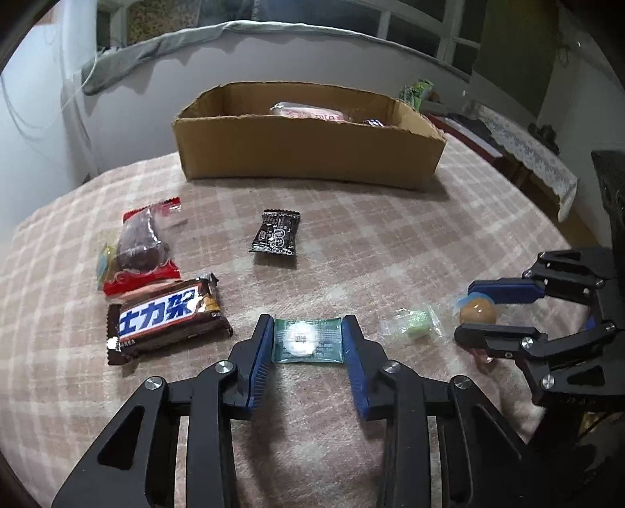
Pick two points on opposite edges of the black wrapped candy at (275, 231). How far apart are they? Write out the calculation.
True size ≈ 2.6 cm
Opposite edges: (258, 229), (296, 234)
Size in pixels = √((296 - 258)² + (234 - 229)²) = 38 px
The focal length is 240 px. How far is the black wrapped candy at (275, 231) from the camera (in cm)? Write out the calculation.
Depth = focal length · true size / size in pixels = 240 · 2.6 / 38 = 16.4 cm
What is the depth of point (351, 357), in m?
0.096
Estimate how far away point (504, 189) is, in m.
0.281
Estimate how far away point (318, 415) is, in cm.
9.9
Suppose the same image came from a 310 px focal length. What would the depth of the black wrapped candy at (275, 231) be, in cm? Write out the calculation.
Depth = focal length · true size / size in pixels = 310 · 2.6 / 38 = 21.2 cm
